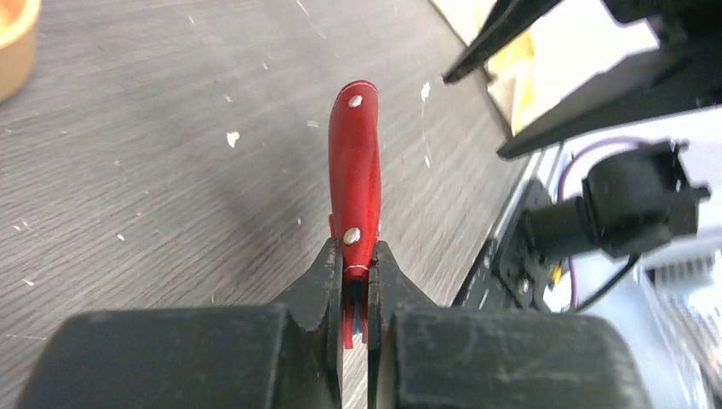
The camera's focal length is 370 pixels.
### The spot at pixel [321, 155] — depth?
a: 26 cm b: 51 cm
a

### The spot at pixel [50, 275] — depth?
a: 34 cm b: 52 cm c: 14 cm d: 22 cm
c

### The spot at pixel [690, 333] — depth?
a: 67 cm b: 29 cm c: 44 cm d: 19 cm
a

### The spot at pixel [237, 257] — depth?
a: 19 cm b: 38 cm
a

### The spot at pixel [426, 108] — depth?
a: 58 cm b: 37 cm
b

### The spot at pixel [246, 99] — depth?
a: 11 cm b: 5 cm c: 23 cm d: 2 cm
c

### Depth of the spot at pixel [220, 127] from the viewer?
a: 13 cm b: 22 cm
b

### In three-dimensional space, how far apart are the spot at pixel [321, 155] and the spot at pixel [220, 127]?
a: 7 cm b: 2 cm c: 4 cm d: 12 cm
a

